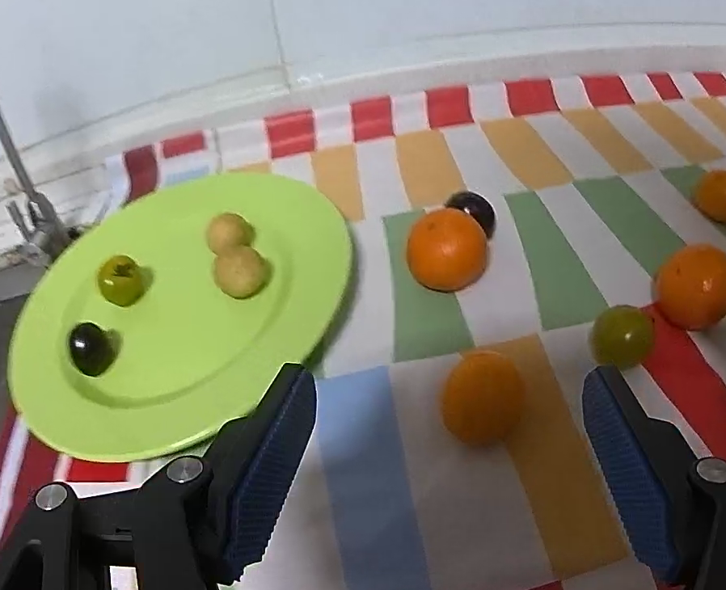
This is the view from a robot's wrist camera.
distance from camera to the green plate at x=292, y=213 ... 30 centimetres
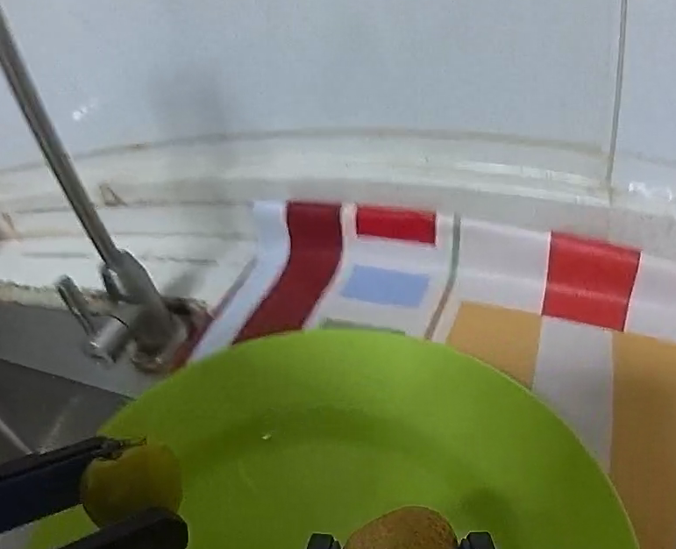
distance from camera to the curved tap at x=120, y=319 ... 26 centimetres
